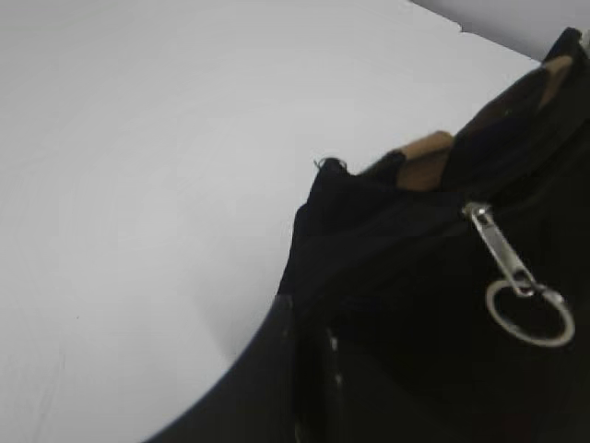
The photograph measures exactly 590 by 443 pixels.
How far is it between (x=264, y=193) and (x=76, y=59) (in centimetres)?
29.0

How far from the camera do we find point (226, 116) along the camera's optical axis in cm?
44.8

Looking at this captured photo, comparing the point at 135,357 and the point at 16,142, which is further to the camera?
the point at 16,142

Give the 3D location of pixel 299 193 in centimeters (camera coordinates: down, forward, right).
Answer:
(-1.3, 37.7, 0.1)

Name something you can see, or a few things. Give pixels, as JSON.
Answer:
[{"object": "zipper", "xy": [502, 253]}]

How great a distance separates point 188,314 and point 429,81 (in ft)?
1.23

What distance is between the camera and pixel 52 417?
0.807ft

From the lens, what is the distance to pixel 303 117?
1.483ft

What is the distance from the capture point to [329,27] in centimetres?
59.9

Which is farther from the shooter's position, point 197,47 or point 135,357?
point 197,47

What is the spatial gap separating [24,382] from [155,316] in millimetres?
77

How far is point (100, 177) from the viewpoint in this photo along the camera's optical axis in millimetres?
373

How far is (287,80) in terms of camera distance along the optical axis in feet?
1.64

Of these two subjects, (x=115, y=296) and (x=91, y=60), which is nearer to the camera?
(x=115, y=296)

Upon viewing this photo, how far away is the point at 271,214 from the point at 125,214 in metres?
0.11

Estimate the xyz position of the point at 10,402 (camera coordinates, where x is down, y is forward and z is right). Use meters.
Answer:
(0.106, 0.250, -0.158)

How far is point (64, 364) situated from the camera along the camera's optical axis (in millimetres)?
264

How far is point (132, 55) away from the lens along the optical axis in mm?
515
